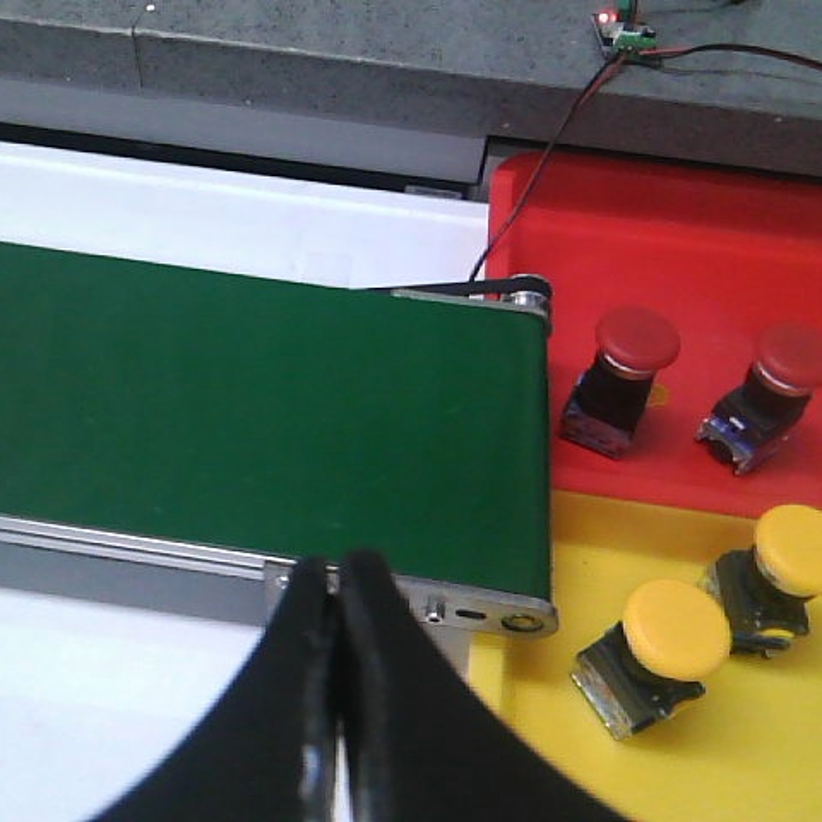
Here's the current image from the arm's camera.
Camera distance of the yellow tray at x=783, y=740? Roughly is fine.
About 14 in
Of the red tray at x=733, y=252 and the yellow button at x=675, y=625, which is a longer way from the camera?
The red tray
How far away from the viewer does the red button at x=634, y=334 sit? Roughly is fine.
About 15 in
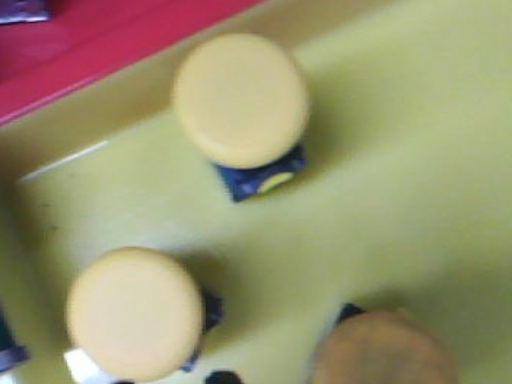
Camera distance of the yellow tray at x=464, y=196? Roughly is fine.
About 10 in
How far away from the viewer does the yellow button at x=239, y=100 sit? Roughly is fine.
About 8 in
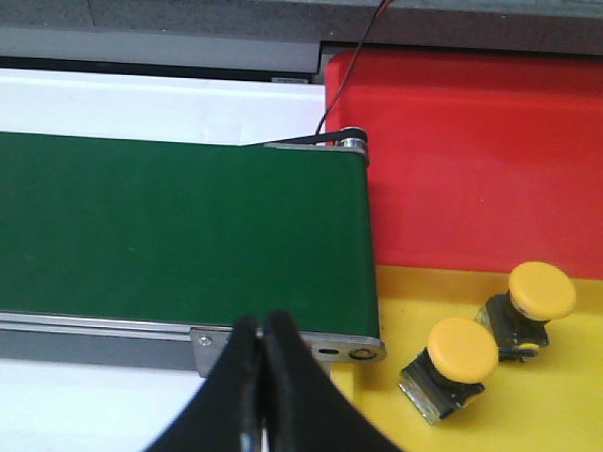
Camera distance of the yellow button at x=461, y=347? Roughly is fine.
About 11 in
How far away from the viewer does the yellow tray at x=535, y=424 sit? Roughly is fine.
About 13 in
